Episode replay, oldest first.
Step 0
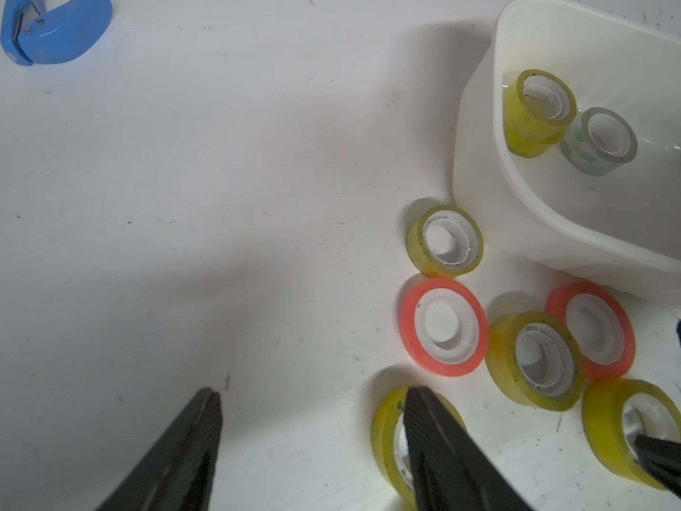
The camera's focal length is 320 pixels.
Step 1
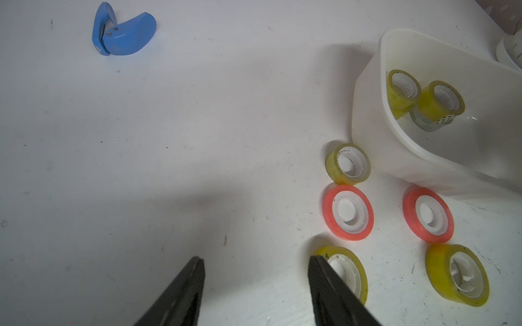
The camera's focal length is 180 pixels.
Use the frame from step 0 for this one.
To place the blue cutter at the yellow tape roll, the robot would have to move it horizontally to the right in the image.
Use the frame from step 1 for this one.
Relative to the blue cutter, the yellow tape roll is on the right in the image.
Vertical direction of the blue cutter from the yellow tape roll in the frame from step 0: up
